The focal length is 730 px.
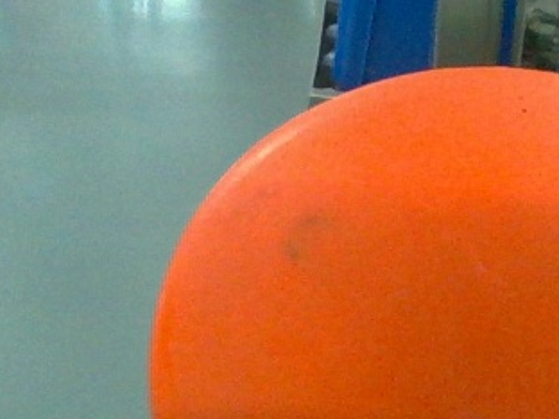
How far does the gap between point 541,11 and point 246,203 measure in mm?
619

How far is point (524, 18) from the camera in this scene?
635 mm

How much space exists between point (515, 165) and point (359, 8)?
763mm

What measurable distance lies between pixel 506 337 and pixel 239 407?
1.02 inches

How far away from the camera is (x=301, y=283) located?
72mm

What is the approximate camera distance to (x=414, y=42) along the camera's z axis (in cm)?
80.7

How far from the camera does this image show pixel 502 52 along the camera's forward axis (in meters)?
0.791

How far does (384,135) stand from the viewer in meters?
0.080

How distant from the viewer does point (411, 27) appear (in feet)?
2.624

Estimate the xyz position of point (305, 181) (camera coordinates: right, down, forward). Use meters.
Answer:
(0.003, -0.003, 0.078)

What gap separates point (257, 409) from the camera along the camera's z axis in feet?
0.221

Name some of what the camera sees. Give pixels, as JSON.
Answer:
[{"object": "capacitor", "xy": [533, 369]}]

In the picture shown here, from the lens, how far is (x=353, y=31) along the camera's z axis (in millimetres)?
820

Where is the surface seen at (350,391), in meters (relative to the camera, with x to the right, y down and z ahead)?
(0.007, 0.017, 0.066)
